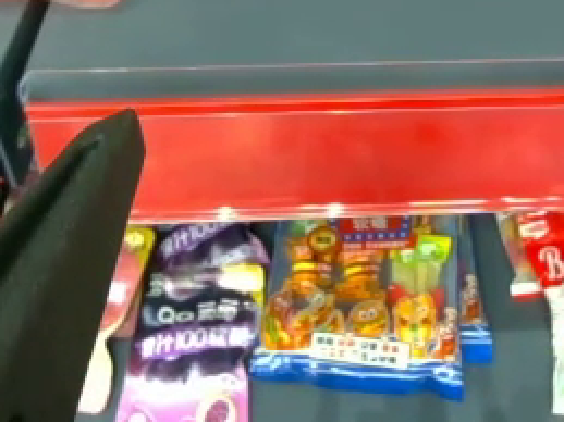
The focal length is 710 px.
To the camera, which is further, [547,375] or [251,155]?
[547,375]

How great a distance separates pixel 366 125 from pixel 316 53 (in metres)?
0.028

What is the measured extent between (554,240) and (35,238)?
0.537 m

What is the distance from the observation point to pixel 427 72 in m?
0.208

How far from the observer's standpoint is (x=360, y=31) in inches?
8.66

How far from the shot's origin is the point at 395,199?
0.222 meters

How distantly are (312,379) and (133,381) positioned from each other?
132 millimetres

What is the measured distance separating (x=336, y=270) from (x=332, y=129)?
378mm

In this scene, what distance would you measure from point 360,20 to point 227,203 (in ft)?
0.234

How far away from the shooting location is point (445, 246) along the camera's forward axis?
0.583m

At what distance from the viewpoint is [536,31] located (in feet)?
0.697

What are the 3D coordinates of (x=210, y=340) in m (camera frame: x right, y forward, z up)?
(-0.052, 0.561, -0.098)

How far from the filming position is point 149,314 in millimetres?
575

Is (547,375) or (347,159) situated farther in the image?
(547,375)

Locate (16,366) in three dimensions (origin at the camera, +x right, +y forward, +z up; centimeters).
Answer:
(-2.9, 8.3, -1.7)

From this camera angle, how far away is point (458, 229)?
603 mm

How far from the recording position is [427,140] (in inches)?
8.22

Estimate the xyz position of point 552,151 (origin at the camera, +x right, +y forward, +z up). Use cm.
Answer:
(8.2, 20.8, 1.8)

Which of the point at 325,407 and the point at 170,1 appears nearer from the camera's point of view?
the point at 170,1

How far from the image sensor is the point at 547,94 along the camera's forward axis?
20.1cm

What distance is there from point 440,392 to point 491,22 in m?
0.380
